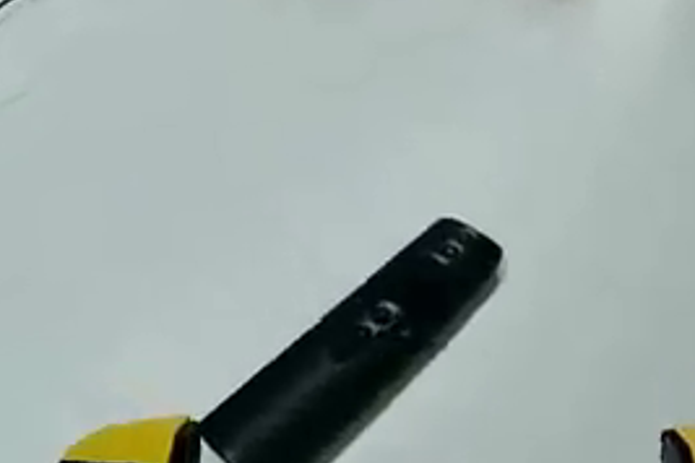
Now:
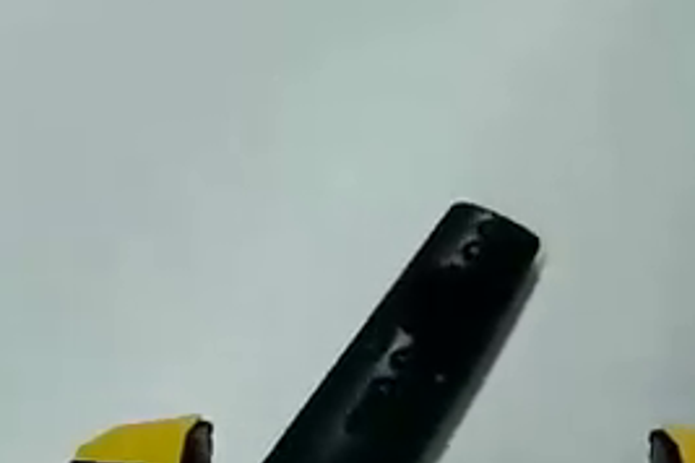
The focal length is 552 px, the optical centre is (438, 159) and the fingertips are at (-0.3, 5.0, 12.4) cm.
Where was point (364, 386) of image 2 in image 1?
[349, 330]
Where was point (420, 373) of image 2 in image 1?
[392, 329]
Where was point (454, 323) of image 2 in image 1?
[426, 299]
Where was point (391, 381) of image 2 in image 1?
[370, 330]
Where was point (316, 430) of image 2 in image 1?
[306, 356]
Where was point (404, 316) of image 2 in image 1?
[389, 288]
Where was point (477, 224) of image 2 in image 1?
[456, 234]
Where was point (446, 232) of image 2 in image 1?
[431, 236]
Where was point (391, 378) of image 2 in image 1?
[370, 328]
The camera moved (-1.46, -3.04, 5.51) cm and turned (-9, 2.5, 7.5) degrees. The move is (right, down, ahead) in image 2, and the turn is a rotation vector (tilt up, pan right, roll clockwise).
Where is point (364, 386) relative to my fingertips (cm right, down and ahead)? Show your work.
Same point in image 1: (349, 330)
Lens distortion: significant, but it mostly cancels in the depth
Without the rotation = (349, 330) rotated by (9, -2.5, -7.5) degrees = (345, 251)
Disparity in y = 251 - 386 = -135 px
Pixels from centre = 251 - 159 = 92 px
Depth = (focal length * move down - pixels from centre * move ahead) / disparity = (552 * (-3.04) - 92 * 5.51) / (-135) = (-1678.08 - 506.92) / (-135) = -2185 / (-135) = 16.2 cm
Right of the camera ~ -2.3 cm
Down from the camera ~ 7.2 cm
Offset = (right, down, depth) - fingertips = (-2.3, 7.2, 16.2) - (-0.3, 5.0, 12.4) = (-2.0, 2.2, 3.8) cm
Would closing now pinch that exact spot? no
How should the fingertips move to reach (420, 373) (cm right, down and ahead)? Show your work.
Same point in image 1: (392, 329)
Lens distortion: small
Without the rotation = (392, 329) rotated by (9, -2.5, -7.5) degrees = (386, 244)
Disparity in y = 244 - 373 = -129 px
Pixels from centre = 244 - 159 = 85 px
Depth = (focal length * move down - pixels from centre * move ahead) / disparity = (552 * (-3.04) - 85 * 5.51) / (-129) = (-1678.08 - 468.35) / (-129) = -2146.43 / (-129) = 16.6 cm
Right of the camera ~ -0.6 cm
Down from the camera ~ 6.8 cm
Offset = (right, down, depth) - fingertips = (-0.6, 6.8, 16.6) - (-0.3, 5.0, 12.4) = (-0.3, 1.8, 4.2) cm
Would closing now pinch that exact spot? no
